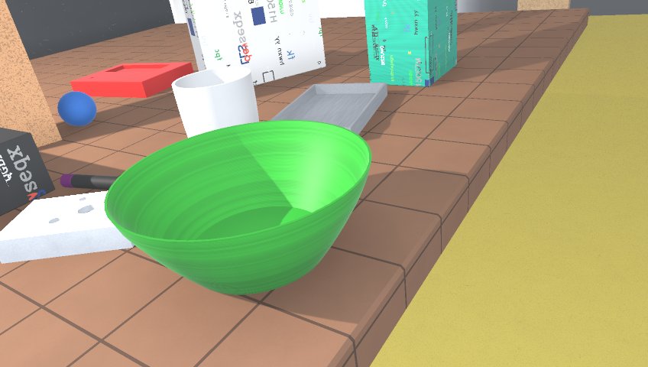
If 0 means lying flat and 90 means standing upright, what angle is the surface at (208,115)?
Approximately 88°

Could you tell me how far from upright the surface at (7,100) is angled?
Approximately 0°

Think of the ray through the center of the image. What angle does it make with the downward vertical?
Approximately 63°

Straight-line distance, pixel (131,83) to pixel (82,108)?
Approximately 0.11 metres

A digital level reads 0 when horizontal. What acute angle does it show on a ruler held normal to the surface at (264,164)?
Approximately 29°

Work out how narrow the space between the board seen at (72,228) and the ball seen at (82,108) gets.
Approximately 0.21 metres

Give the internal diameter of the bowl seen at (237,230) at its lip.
Approximately 0.13 metres

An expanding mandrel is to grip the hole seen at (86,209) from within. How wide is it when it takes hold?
Approximately 0.01 metres

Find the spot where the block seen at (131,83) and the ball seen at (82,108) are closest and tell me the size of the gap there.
Approximately 0.08 metres

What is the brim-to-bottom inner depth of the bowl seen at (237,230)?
Approximately 0.05 metres

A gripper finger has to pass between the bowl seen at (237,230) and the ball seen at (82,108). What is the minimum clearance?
Approximately 0.28 metres

